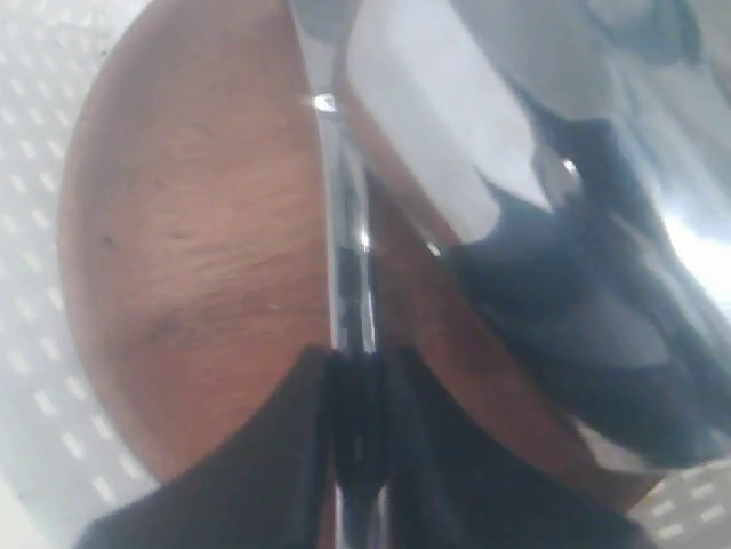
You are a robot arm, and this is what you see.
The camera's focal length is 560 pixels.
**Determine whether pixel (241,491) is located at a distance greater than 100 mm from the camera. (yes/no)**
No.

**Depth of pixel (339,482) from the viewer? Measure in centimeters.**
About 10.9 cm.

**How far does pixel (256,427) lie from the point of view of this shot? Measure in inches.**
About 3.2 in.

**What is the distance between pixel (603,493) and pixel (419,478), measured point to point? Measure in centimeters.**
About 5.8 cm.

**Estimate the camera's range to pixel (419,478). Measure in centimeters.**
About 7.2 cm.

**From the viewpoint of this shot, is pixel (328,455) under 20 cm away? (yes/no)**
Yes.

